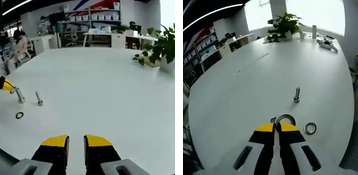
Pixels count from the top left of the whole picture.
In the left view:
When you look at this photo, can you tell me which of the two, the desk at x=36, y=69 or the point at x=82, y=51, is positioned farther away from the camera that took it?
point at x=82, y=51

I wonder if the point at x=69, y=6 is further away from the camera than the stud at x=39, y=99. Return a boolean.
True

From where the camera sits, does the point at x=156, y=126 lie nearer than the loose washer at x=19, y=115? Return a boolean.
True

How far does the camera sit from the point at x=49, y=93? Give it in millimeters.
445

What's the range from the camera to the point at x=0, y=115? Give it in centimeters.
31.5

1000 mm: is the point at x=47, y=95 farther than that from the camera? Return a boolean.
False

